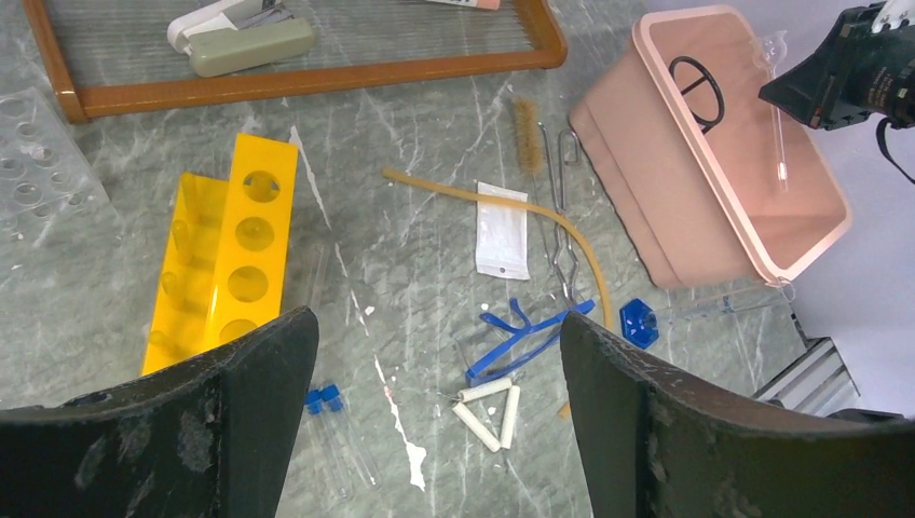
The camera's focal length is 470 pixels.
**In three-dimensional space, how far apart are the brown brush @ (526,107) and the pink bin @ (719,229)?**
23.6 cm

